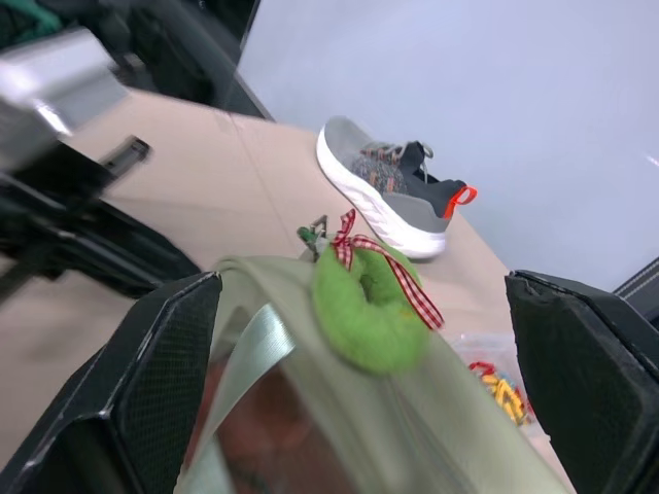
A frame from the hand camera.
Input: What's the distance to the green plush keychain at x=369, y=308 from the camera position (millimeters)?
Output: 174
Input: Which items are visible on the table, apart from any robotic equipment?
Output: Sneaker, green plush item with ribbon, pale green fabric item, clear container of colourful small items
Input: Say which is nearer to the lens: the spot at pixel x=172, y=478 or the spot at pixel x=48, y=262.
Output: spot at pixel x=172, y=478
Input: Distance from camera: which is greater, the spot at pixel x=237, y=202 or the spot at pixel x=588, y=344?
Output: spot at pixel x=237, y=202
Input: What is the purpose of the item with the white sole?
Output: Being worn on the foot
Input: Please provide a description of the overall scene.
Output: Several items rest on a light beige surface beside a pale wall, including a green plush item with a checkered ribbon on a pale green fabric item and a grey sneaker behind it. Black gripper fingers extend into the view from the left and right edges. A blurred black and silver mechanical device is visible on the left.
